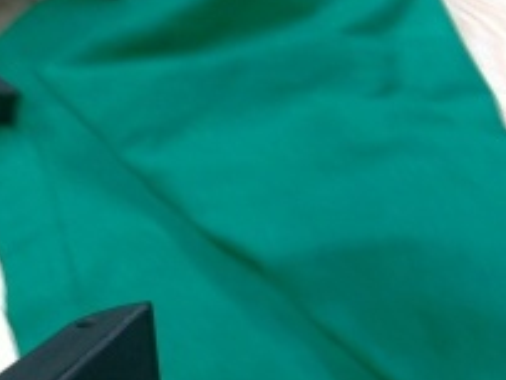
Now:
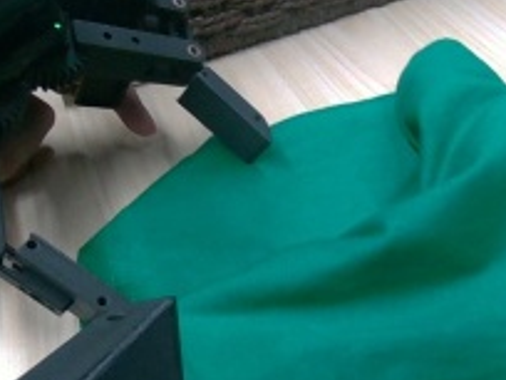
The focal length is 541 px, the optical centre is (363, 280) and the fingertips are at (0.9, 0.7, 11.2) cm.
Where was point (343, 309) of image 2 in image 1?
[197, 52]
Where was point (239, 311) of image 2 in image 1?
[105, 64]
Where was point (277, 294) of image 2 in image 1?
[135, 41]
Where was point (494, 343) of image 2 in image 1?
[322, 48]
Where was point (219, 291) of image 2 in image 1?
[84, 49]
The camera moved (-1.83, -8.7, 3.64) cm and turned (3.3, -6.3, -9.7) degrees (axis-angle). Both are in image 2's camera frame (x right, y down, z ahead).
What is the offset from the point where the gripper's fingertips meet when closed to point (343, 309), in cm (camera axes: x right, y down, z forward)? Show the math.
Same point in image 1: (197, 52)
Lens distortion: small
With the camera's turn undone = (197, 52) rotated by (-3.3, 6.3, 9.7) degrees = (299, 74)
Disparity in y = 74 - 309 = -235 px
Pixels from centre = 74 - 280 = -206 px
Depth = (focal length * move down - pixels from centre * move ahead) / disparity = (541 * (-8.7) - (-206) * 3.64) / (-235) = (-4706.7 - (-749.84)) / (-235) = -3956.86 / (-235) = 16.8 cm
Right of the camera = (x - centre x) * depth / focal length = (343 - 363) * 16.8 / 541 = -0.6 cm
Down from the camera = (y - centre y) * depth / focal length = (309 - 280) * 16.8 / 541 = 0.9 cm
Offset = (right, down, depth) - fingertips = (-0.6, 0.9, 16.8) - (0.9, 0.7, 11.2) = (-1.5, 0.2, 5.6) cm
Between the fingers? no
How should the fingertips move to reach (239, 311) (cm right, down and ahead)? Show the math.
Same point in image 1: (105, 64)
Lens distortion: small
With the camera's turn undone = (105, 64) rotated by (-3.3, 6.3, 9.7) degrees = (213, 74)
Disparity in y = 74 - 311 = -237 px
Pixels from centre = 74 - 280 = -206 px
Depth = (focal length * move down - pixels from centre * move ahead) / disparity = (541 * (-8.7) - (-206) * 3.64) / (-237) = (-4706.7 - (-749.84)) / (-237) = -3956.86 / (-237) = 16.7 cm
Right of the camera = (x - centre x) * depth / focal length = (239 - 363) * 16.7 / 541 = -3.8 cm
Down from the camera = (y - centre y) * depth / focal length = (311 - 280) * 16.7 / 541 = 1.0 cm
Offset = (right, down, depth) - fingertips = (-3.8, 1.0, 16.7) - (0.9, 0.7, 11.2) = (-4.7, 0.3, 5.5) cm
Between the fingers? no
